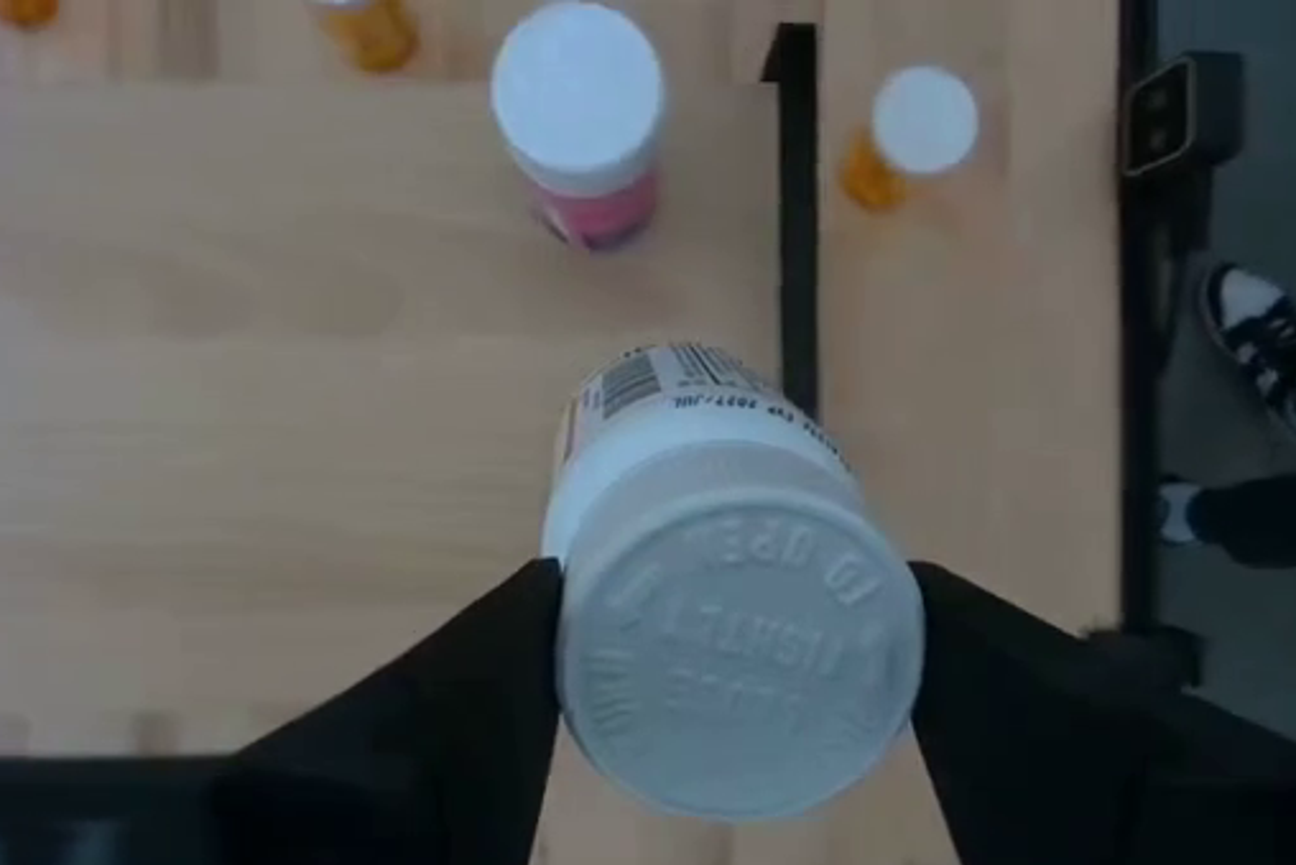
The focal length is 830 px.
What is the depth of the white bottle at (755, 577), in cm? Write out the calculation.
Real span ≈ 3.8 cm
Endpoints: (562, 599), (905, 561)
Span in pixels = √((905 − 562)² + (599 − 561)²) = 345 px
Distance = focal length × real span / span in pixels = 830 × 3.8 / 345 = 9.1 cm
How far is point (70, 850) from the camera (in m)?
0.03
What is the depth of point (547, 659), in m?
0.09
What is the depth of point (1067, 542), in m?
0.42
